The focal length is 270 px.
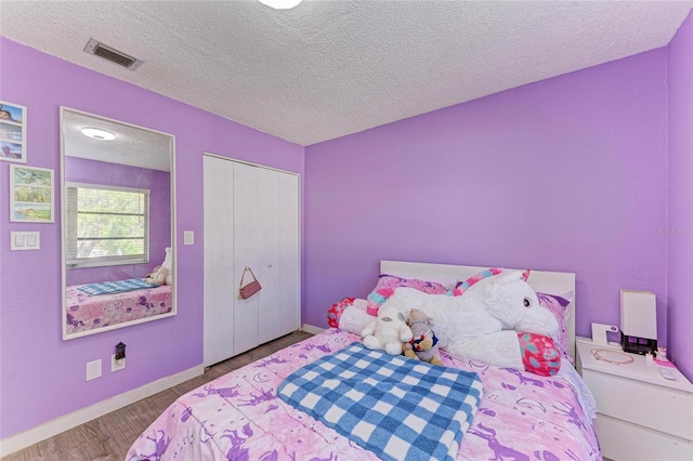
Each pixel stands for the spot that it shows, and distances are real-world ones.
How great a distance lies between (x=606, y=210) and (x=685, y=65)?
0.82 m

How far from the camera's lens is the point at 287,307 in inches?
130

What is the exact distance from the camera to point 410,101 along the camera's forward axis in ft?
7.54

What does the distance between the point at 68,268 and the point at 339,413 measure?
197 centimetres

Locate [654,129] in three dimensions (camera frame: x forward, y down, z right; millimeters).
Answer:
(1659, -614, 1870)

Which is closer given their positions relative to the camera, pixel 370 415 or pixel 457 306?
pixel 370 415

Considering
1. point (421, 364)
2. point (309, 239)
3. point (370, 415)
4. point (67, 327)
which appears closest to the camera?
point (370, 415)

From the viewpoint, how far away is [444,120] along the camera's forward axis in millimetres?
2430

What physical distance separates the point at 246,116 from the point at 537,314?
2.79 metres

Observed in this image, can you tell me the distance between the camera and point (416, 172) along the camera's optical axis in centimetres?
260

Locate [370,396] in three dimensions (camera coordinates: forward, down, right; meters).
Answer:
(1.15, 0.70, 0.10)

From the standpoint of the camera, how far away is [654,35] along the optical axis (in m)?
1.53

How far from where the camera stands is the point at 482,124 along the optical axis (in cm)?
224

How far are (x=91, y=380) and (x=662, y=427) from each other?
334cm

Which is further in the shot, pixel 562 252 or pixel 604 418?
pixel 562 252

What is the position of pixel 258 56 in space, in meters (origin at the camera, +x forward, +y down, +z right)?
(1.71, -1.09, -0.55)

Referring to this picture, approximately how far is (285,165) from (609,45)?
2.84m

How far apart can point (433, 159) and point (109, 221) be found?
8.61ft

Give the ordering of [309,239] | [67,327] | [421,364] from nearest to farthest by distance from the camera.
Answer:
[421,364] < [67,327] < [309,239]

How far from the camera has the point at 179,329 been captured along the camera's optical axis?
231 cm

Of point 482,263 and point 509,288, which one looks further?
point 482,263

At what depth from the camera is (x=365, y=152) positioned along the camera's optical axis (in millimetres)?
2965

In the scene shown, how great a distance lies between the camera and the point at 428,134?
253 centimetres
